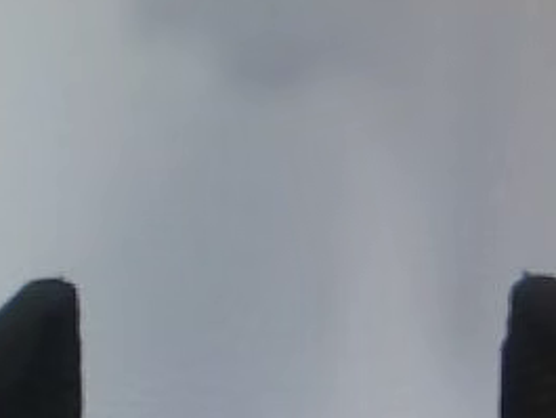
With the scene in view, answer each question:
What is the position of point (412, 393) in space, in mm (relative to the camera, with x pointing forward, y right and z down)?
(332, 42, 57)

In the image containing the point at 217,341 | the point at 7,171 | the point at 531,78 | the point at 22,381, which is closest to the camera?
the point at 22,381

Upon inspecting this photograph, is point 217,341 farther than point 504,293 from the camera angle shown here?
No

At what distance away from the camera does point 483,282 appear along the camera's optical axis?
1.105ft

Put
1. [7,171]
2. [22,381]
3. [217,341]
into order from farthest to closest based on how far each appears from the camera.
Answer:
[217,341] > [7,171] > [22,381]

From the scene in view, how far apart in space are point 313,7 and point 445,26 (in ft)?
0.149

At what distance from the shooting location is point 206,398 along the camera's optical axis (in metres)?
0.310

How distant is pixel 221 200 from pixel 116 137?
0.036m

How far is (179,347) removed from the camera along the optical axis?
306 millimetres

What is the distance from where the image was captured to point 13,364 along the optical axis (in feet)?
0.321

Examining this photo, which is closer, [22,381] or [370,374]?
[22,381]

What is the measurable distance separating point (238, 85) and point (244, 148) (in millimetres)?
19

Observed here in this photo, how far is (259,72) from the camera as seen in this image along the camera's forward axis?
0.307 m

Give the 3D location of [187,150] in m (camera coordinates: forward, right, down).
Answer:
(0.302, -0.026, -0.017)

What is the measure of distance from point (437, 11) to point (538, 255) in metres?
0.087

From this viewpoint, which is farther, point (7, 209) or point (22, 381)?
point (7, 209)

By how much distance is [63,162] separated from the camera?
0.291 metres

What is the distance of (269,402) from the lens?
1.038ft

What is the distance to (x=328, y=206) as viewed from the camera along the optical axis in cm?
31.7

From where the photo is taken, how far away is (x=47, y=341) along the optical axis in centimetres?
10.4

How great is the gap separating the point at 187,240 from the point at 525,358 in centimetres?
19.8

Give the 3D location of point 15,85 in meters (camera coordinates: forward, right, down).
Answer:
(0.285, -0.073, -0.034)

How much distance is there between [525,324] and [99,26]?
0.676 feet
